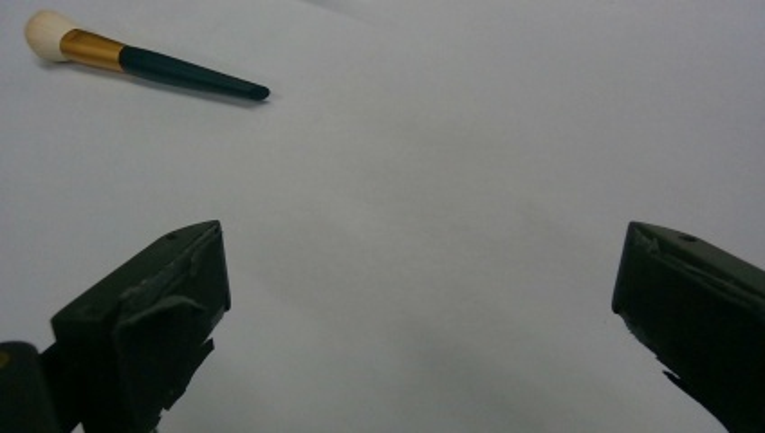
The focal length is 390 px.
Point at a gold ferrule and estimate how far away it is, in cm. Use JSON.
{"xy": [91, 49], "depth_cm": 24.2}
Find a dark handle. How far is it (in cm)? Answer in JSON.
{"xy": [150, 65], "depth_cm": 23.3}
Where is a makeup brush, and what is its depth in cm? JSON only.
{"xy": [62, 42], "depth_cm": 24.4}
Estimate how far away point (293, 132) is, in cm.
21.7
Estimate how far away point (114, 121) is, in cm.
23.1
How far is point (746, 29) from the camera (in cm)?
23.5
